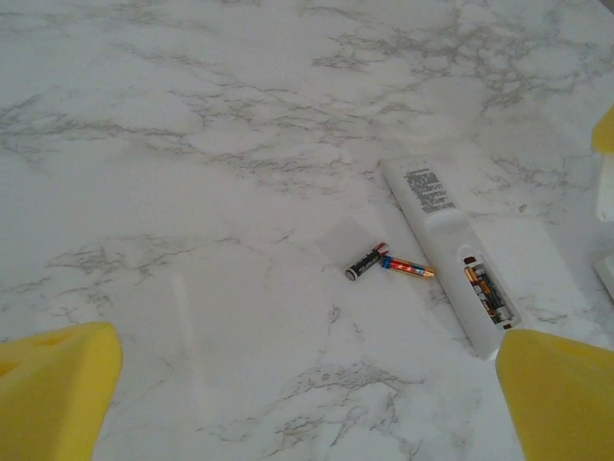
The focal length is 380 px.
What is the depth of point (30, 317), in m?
0.238
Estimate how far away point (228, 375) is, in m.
0.245
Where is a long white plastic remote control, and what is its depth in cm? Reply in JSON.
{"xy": [472, 282], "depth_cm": 29.1}
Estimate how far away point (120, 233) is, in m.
0.276
